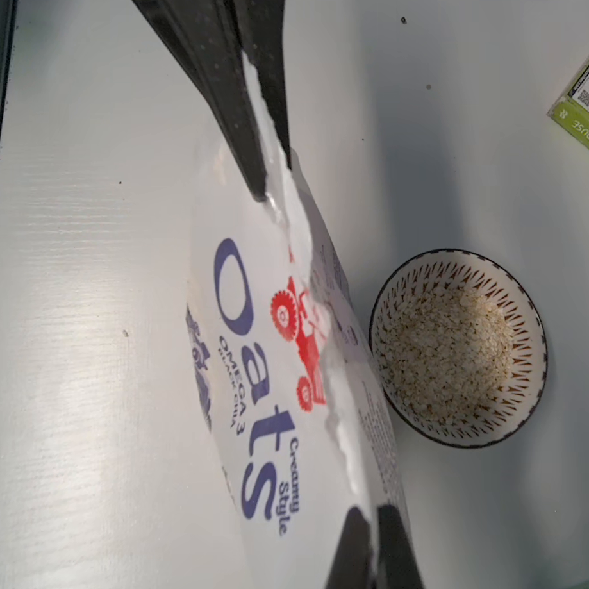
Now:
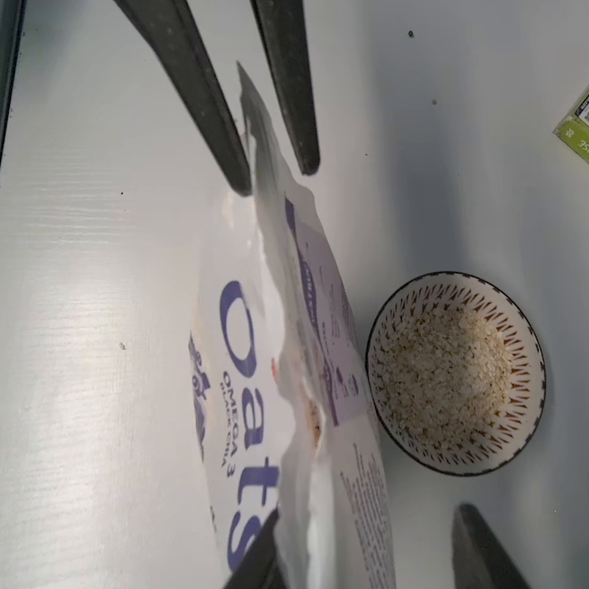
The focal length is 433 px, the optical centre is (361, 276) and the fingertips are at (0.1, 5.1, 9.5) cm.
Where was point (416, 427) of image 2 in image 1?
[421, 404]
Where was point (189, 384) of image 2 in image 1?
[190, 357]
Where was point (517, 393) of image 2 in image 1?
[519, 367]
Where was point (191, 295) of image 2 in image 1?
[185, 266]
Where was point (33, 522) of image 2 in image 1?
[41, 508]
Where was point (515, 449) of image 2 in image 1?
[519, 421]
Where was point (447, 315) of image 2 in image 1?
[448, 293]
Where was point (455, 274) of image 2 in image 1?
[455, 251]
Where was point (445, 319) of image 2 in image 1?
[446, 297]
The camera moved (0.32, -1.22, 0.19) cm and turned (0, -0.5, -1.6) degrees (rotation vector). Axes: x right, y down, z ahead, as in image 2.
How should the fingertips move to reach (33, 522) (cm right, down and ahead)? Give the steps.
In image 1: (41, 508)
Lens distortion: small
Corrected for the turn = (41, 508) rotated by (0, 0.5, 1.6) degrees = (41, 498)
Shift in y = 498 − 522 = -24 px
Pixels from centre = 498 − 276 = 222 px
Depth = (focal length × move down − pixels from centre × move ahead) ÷ shift = (433 × (-1.22) − 222 × 0.19) ÷ (-24) = (-528.26 − 42.18) ÷ (-24) = -570.44 ÷ (-24) = 23.8 cm
Right of the camera ≈ -18.2 cm
Down from the camera ≈ 12.6 cm
From the fingertips = (right, down, depth) − fingertips = (-18.2, 12.6, 23.8) − (0.1, 5.1, 9.5) = (-18.3, 7.5, 14.3) cm
Would the fingertips close on that exact spot? no
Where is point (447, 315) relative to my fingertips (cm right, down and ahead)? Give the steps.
In image 1: (448, 293)
Lens distortion: small, but non-square pixels can throw off triangulation
Depth by eye ≈ 30.6 cm
Right of the camera ≈ 6.1 cm
Down from the camera ≈ 2.5 cm
From the fingertips = (right, down, depth) − fingertips = (6.1, 2.5, 30.6) − (0.1, 5.1, 9.5) = (6.0, -2.6, 21.1) cm
Would the fingertips close on that exact spot? no
